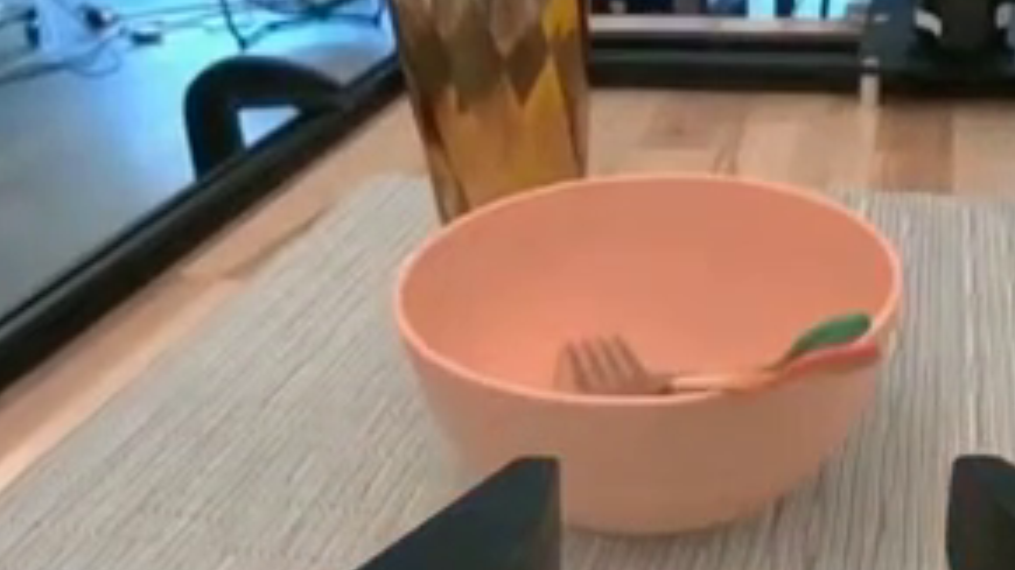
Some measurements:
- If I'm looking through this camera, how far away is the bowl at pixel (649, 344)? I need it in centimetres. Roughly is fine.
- The depth is 40 cm.
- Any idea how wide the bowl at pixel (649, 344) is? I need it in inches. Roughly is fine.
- Just about 5 in.
